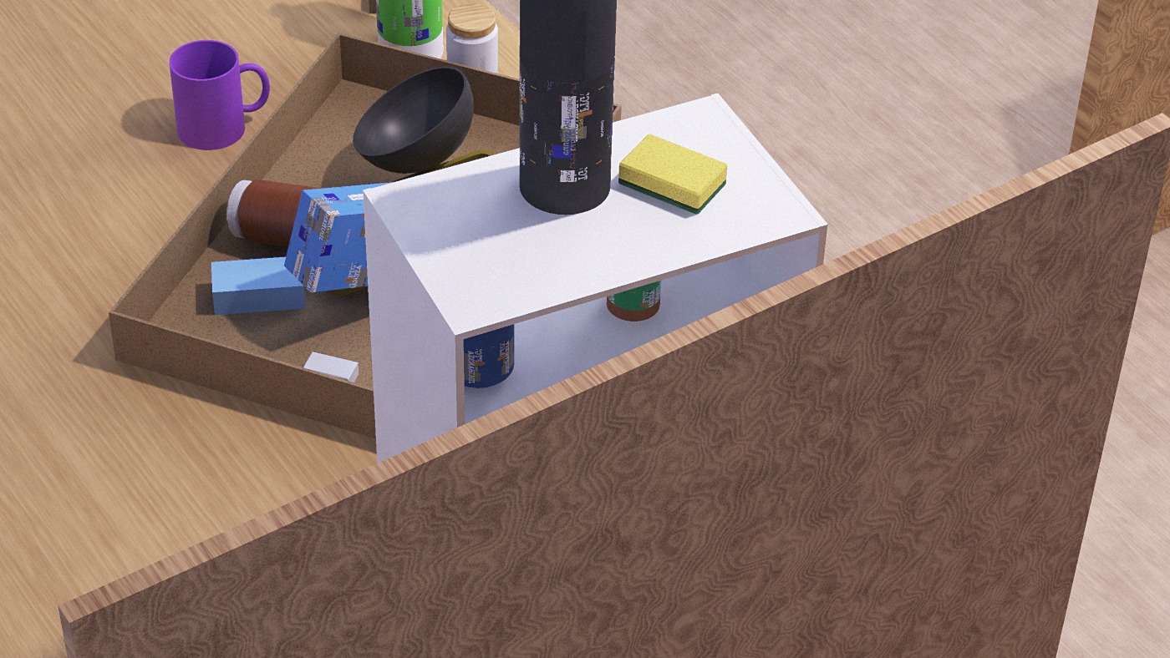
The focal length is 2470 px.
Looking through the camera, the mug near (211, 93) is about 3.13 m away.
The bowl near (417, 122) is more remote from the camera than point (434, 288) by 0.86 m.
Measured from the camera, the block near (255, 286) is 2.93 m away.
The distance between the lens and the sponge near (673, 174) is 2.36 m.
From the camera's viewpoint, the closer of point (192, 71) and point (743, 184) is point (743, 184).
